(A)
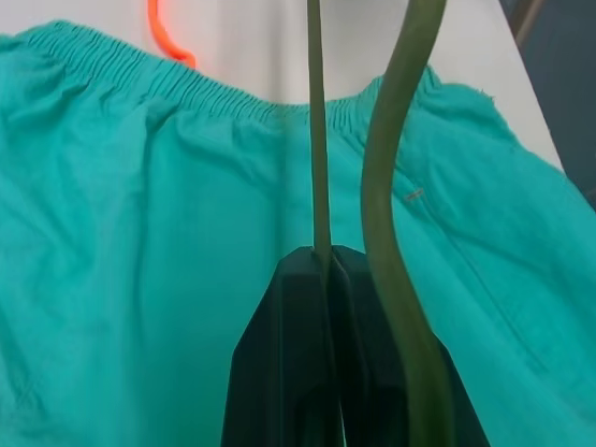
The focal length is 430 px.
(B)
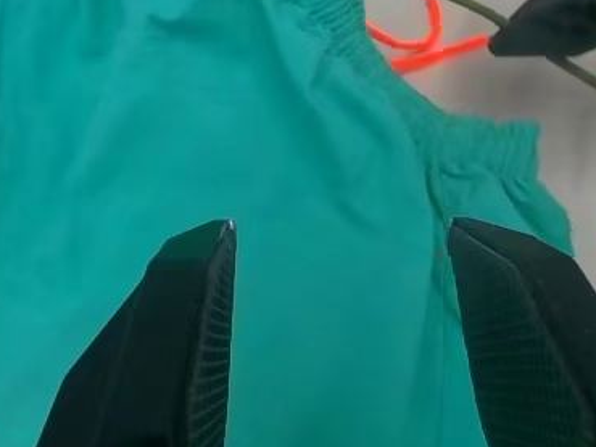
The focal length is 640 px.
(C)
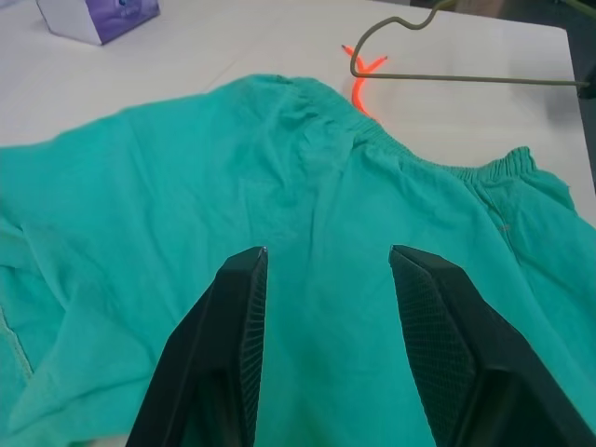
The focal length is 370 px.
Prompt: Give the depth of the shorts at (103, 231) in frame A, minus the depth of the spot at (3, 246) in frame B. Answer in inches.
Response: -2.1 inches

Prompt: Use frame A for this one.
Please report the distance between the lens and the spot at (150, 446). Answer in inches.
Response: 5.6 inches

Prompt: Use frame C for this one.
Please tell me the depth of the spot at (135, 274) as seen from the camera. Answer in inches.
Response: 8.8 inches

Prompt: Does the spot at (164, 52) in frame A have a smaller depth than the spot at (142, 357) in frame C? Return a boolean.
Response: false

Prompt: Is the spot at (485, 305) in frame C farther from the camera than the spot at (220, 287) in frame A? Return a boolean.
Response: false

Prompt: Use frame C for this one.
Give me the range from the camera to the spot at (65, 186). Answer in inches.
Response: 10.6 inches

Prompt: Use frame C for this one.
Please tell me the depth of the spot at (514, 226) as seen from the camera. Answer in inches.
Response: 9.9 inches

